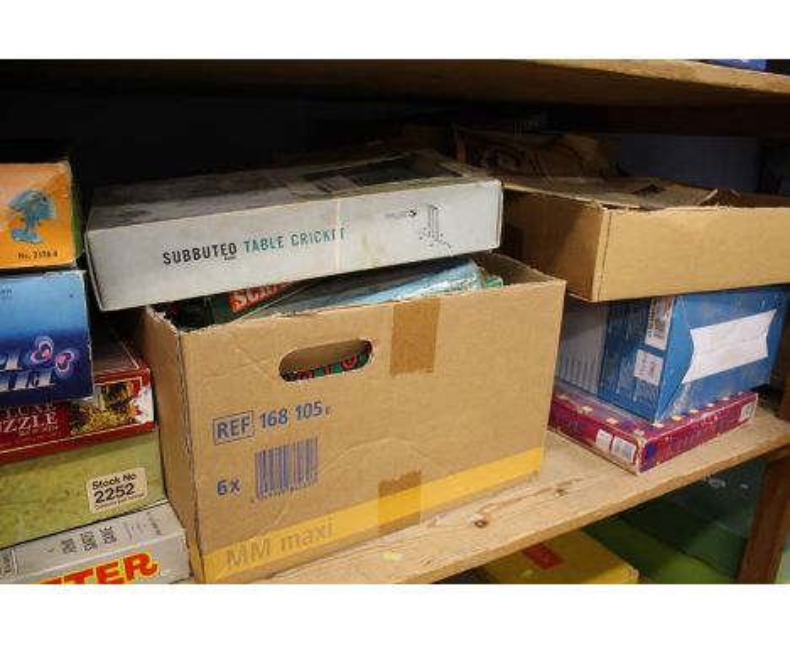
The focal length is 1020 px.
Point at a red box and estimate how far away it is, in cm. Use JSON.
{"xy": [638, 431], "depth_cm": 114.1}
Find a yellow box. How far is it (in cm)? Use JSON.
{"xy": [562, 564], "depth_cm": 144.1}
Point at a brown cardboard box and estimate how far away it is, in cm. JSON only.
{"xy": [351, 421], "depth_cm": 93.7}
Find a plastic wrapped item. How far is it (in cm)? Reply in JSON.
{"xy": [382, 286], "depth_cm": 100.0}
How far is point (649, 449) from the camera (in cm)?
113.1
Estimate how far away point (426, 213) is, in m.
0.970
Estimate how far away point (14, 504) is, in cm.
91.6
